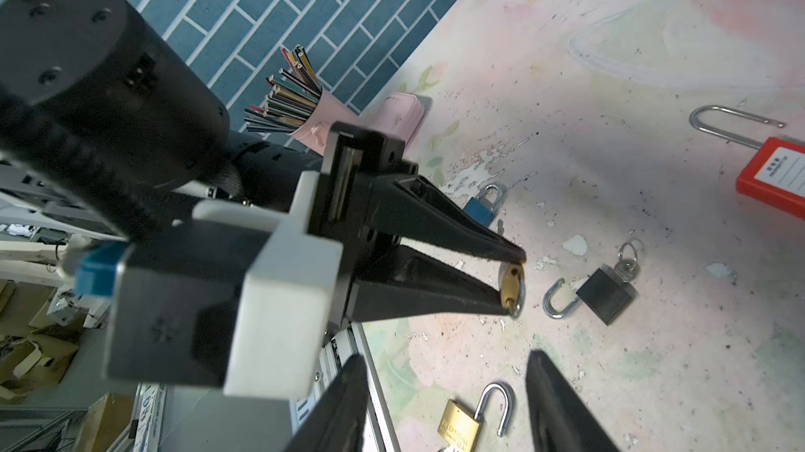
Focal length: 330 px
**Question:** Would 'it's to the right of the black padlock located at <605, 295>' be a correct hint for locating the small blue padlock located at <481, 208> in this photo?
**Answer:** no

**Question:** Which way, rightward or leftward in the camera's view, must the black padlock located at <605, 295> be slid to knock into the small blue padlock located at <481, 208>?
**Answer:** leftward

